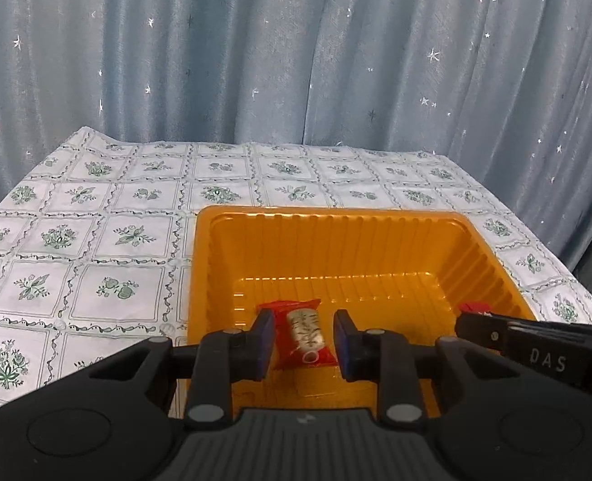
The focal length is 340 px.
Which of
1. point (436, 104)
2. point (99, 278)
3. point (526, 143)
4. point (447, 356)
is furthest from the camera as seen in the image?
point (526, 143)

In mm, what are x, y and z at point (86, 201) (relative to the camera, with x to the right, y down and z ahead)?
(-280, -51, 389)

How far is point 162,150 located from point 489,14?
78.8cm

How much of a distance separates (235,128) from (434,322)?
1.622 feet

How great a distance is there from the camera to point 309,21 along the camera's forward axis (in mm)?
494

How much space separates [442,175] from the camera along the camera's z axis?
0.597 m

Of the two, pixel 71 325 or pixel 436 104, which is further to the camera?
pixel 436 104

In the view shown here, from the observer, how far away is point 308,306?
0.265m

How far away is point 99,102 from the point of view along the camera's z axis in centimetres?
51.4

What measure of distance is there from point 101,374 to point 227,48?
0.623 metres

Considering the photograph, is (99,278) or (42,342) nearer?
(42,342)

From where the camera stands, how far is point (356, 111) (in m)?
0.673

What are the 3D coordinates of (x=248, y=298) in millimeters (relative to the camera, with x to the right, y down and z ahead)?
(-43, 52, 303)

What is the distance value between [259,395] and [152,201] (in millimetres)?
288

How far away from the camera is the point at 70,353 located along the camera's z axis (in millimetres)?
223

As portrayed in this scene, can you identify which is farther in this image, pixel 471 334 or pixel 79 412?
pixel 471 334

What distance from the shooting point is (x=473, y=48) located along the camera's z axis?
1.809ft

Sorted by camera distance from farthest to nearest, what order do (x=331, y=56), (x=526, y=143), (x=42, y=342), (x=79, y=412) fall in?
(x=526, y=143) → (x=331, y=56) → (x=42, y=342) → (x=79, y=412)

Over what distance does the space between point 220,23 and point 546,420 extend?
686 millimetres

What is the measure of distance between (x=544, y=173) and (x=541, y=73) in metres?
0.434

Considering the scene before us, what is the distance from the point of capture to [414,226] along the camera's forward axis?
12.81 inches

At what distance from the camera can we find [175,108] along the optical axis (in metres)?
0.595

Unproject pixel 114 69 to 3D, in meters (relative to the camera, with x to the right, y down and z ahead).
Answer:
(-0.334, -0.310, 0.498)
